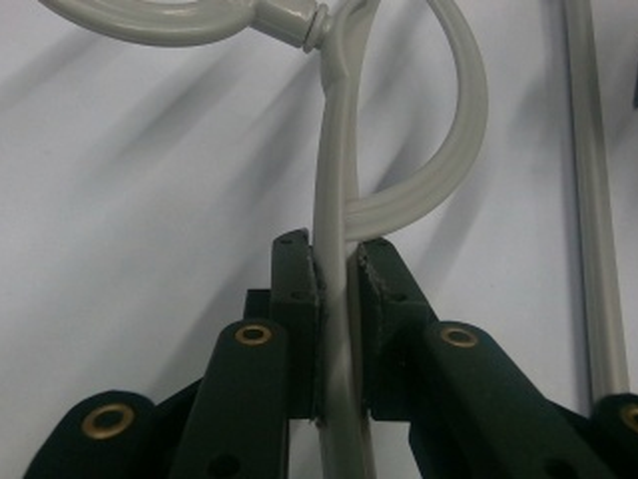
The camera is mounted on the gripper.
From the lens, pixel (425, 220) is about 14.8 cm away.
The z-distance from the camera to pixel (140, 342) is 12.1 cm.
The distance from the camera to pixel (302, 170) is 15.3 cm.
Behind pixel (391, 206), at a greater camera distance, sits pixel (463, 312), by 4.0 cm.
